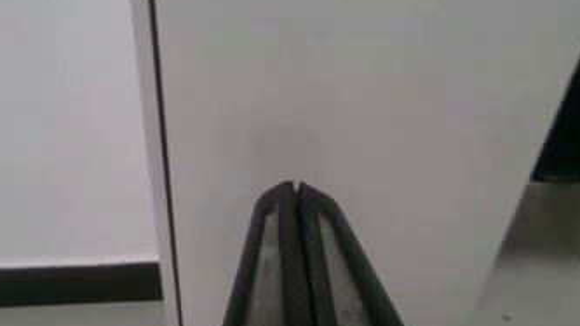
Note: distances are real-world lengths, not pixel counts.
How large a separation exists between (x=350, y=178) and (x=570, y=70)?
135 millimetres

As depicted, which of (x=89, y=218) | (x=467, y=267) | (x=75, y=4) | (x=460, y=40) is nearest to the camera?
(x=460, y=40)

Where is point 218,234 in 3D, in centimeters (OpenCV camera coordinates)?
(-4.7, 4.6, 36.7)

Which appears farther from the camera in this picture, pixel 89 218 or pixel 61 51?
pixel 89 218

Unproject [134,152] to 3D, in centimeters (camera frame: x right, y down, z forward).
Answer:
(-17.1, -1.1, 62.6)

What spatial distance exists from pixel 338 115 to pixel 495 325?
38.8 cm

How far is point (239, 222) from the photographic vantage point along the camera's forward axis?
36.3 cm

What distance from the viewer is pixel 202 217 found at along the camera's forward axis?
0.357 m

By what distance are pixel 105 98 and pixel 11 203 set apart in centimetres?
17.9

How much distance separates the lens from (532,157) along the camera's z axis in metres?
0.373

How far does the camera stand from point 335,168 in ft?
1.159

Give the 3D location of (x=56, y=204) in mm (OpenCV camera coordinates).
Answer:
(-272, 48, 650)

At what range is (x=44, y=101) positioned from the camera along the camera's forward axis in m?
0.580

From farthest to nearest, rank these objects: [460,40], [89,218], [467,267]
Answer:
[89,218] > [467,267] > [460,40]

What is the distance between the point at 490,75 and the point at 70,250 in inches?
21.36

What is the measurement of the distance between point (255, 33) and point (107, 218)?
1.457 ft

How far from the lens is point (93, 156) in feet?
2.042

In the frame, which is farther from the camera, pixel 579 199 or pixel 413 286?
pixel 579 199

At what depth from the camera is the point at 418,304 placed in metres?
0.441

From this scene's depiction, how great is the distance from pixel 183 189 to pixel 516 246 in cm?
49.9

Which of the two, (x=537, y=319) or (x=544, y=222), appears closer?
(x=537, y=319)

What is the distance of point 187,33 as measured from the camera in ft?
0.955

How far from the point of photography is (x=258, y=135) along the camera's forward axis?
331mm
